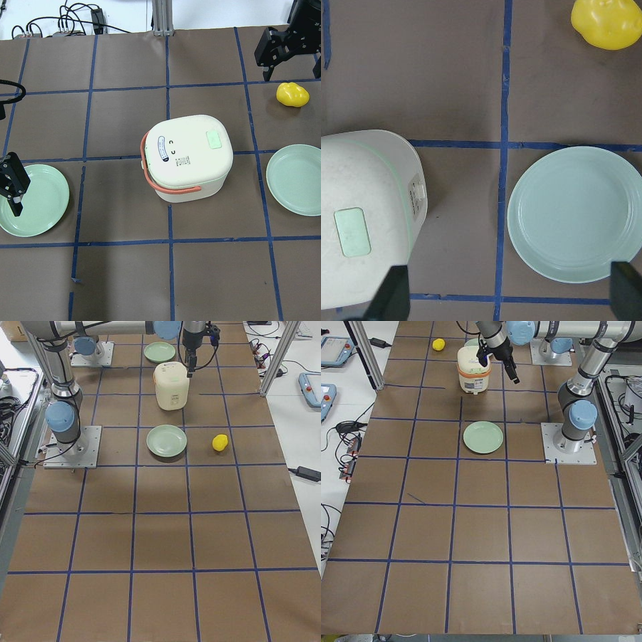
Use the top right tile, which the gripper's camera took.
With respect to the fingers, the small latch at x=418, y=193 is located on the left.
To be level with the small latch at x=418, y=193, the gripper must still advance 24 centimeters.
